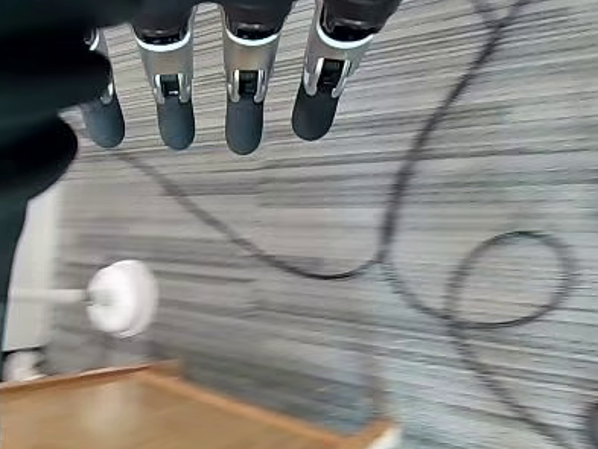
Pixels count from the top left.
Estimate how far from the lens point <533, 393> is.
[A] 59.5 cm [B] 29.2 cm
[A] 59.5 cm
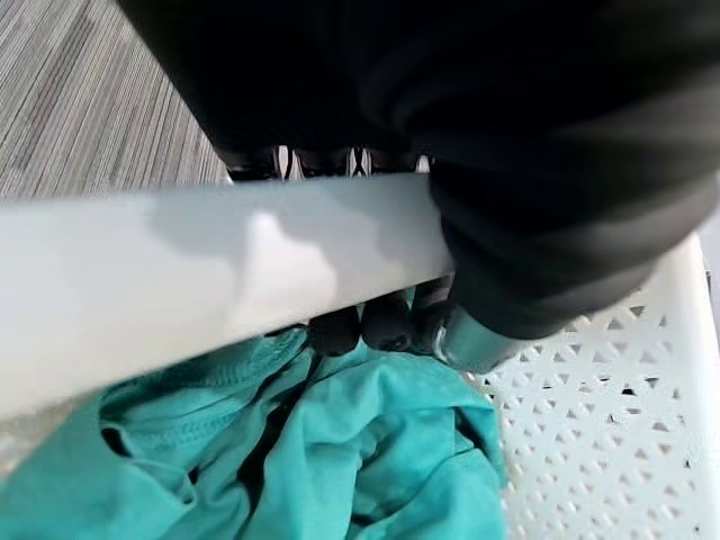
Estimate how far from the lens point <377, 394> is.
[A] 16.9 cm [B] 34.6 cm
[A] 16.9 cm
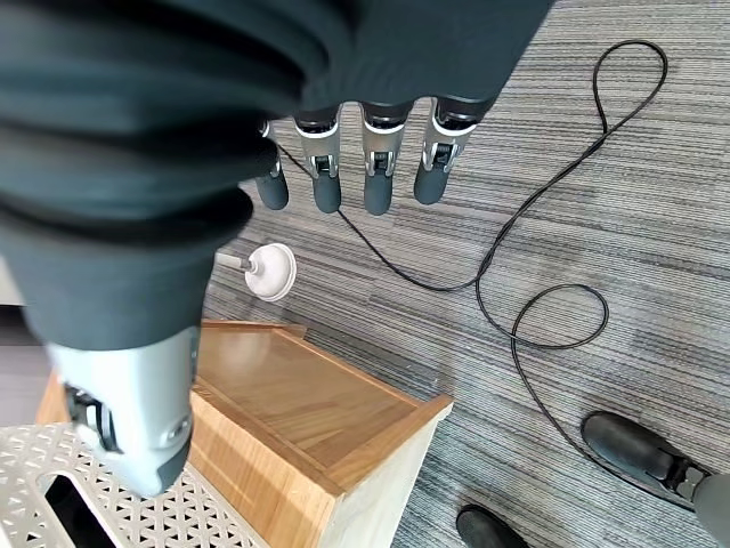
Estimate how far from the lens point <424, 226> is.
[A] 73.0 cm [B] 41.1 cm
[A] 73.0 cm
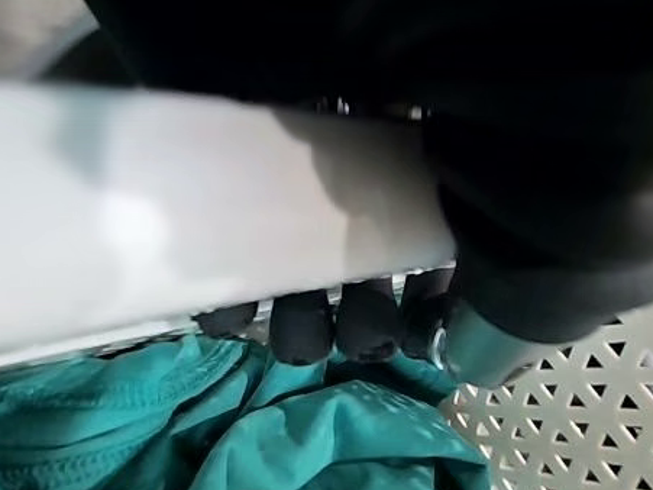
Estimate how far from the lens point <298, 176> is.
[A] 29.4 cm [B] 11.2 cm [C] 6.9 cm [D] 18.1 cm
[C] 6.9 cm
